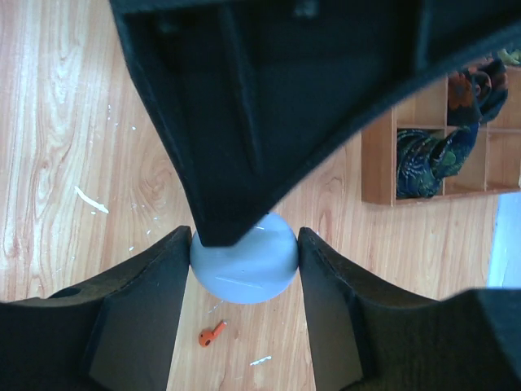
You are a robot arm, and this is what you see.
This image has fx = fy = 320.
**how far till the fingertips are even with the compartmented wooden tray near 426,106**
Something like 26.3 centimetres.

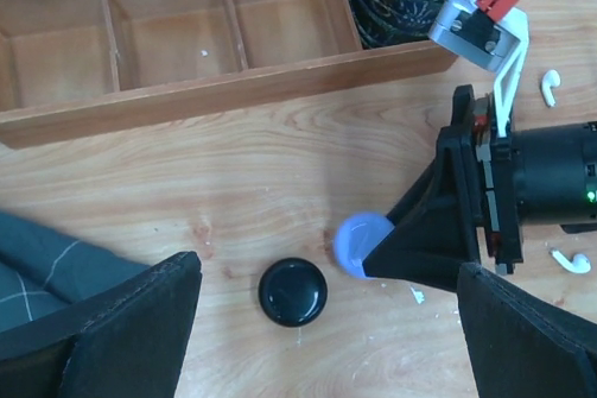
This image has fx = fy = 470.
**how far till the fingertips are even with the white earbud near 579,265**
Something like 13.0 centimetres.

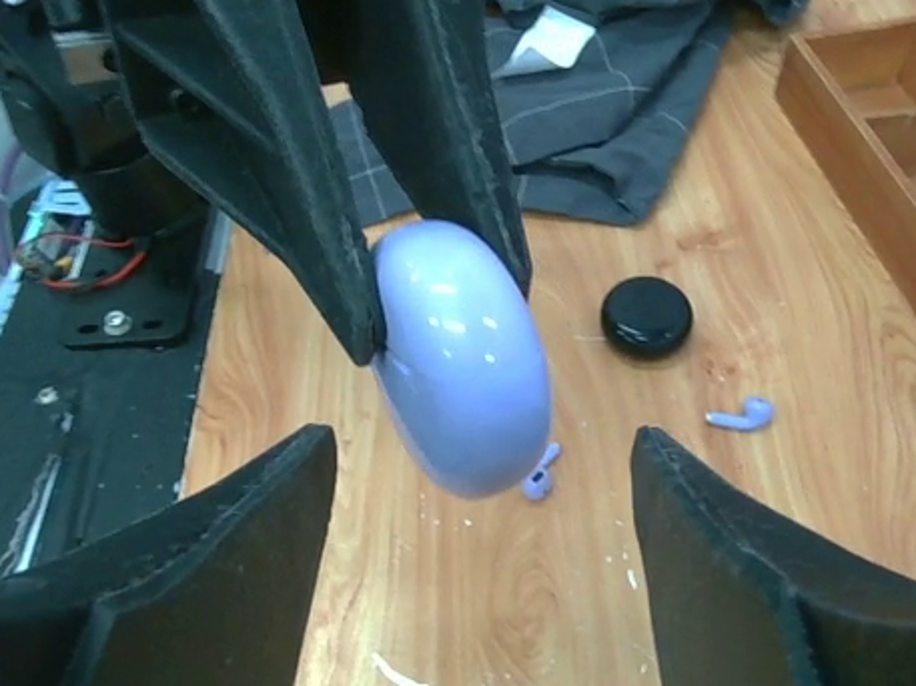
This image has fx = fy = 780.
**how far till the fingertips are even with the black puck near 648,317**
Something like 19.2 centimetres.

